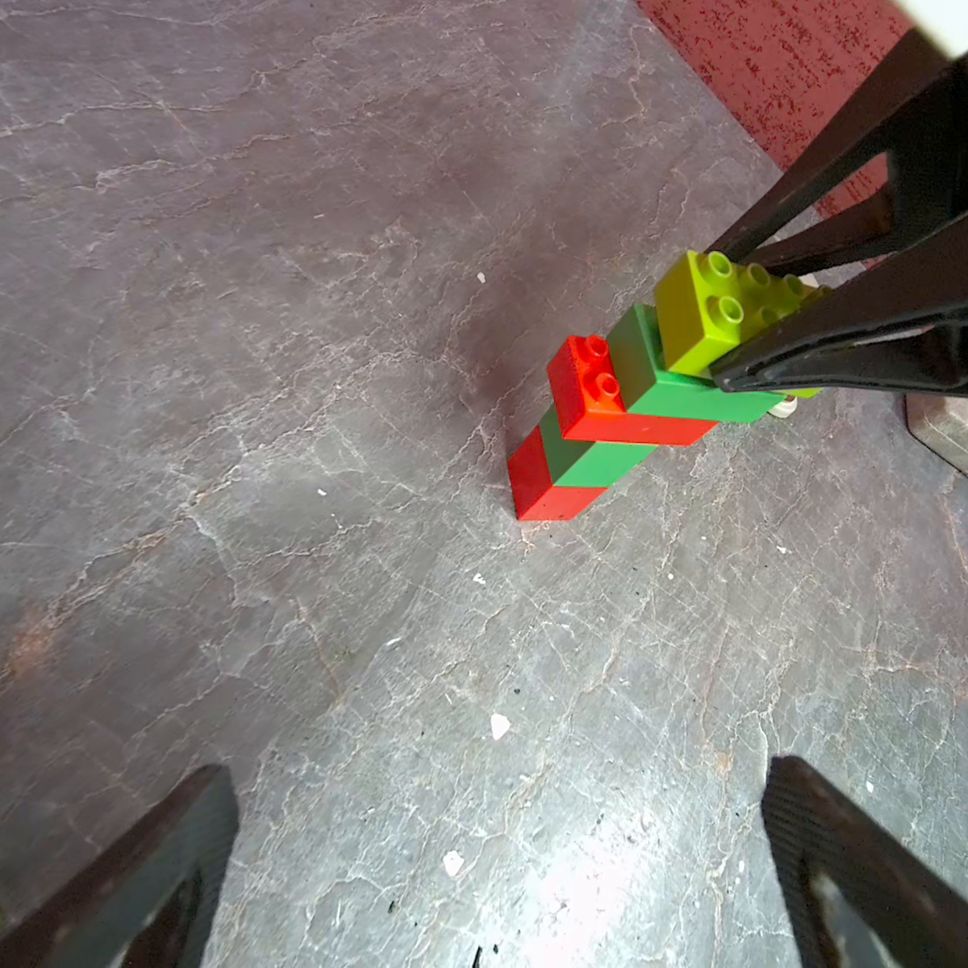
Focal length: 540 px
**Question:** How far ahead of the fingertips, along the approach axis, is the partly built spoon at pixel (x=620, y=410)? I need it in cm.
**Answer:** Roughly 12.5 centimeters

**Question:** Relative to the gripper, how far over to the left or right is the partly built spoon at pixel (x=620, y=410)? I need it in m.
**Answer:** Right: 0.044 meters

